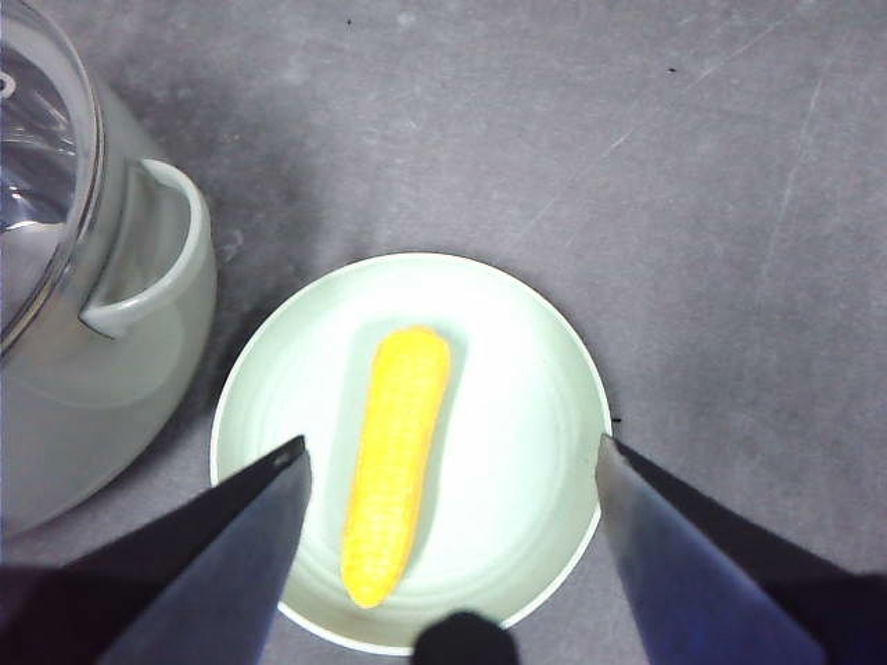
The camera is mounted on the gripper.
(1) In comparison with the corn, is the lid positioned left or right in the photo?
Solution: Left.
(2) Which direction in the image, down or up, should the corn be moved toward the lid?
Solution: Up.
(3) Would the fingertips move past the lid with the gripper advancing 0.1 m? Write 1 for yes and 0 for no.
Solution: 0
